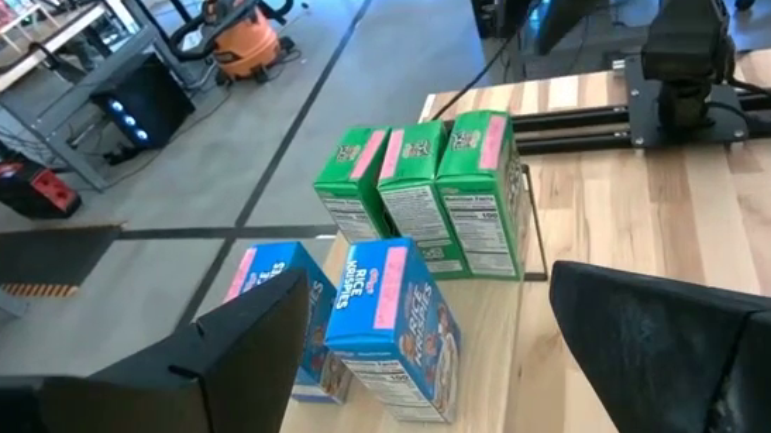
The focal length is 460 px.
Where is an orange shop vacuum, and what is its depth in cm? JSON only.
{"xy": [243, 41], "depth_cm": 310.7}
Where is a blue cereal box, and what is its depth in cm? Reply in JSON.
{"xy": [392, 336], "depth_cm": 24.4}
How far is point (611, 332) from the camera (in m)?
0.08
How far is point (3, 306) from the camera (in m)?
2.32
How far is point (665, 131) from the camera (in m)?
0.59
